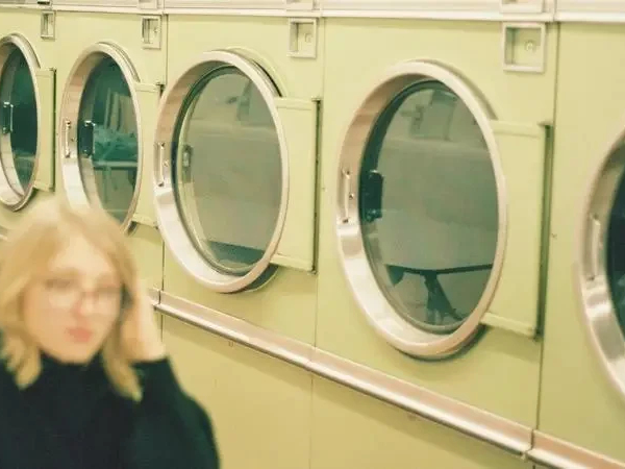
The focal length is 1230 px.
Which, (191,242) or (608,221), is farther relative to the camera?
(191,242)

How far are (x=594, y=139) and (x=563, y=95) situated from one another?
0.43 ft

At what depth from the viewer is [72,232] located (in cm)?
209

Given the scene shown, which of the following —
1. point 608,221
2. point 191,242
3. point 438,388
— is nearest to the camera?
point 608,221

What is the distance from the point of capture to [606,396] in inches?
104

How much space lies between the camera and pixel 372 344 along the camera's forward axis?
11.0 ft

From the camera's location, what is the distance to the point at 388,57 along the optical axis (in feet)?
10.4

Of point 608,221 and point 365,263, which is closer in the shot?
point 608,221

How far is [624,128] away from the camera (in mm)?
2496

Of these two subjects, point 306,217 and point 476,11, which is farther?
point 306,217

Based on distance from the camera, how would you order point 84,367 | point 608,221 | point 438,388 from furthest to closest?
point 438,388 → point 608,221 → point 84,367

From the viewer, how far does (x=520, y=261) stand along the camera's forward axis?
2.82m

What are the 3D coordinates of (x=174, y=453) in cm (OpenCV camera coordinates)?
(-24, 38, 212)

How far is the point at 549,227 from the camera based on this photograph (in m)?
2.75

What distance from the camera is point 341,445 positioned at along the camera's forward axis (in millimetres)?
3506

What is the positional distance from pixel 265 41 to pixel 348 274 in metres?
0.79

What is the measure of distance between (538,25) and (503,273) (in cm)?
57

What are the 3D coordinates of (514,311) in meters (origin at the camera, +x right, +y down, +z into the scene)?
(0.46, 0.18, 2.84)

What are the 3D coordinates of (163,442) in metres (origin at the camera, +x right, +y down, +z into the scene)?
(-0.26, 0.36, 2.11)

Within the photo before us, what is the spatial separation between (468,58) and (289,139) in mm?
782

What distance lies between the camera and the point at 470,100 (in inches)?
114

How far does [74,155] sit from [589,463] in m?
3.04

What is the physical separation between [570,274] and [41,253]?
1.21 metres
